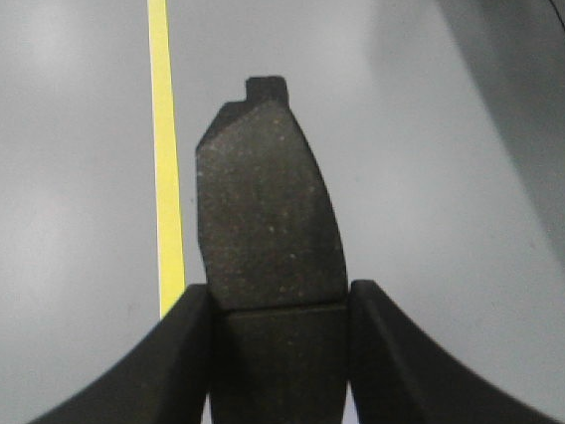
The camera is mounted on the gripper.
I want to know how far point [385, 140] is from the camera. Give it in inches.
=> 54.7 in
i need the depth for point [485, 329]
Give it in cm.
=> 115.9 cm
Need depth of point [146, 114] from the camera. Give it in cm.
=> 127.9 cm
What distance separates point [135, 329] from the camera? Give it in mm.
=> 1015 mm
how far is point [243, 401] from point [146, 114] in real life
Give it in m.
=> 1.241 m
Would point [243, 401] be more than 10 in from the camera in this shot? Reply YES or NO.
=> NO
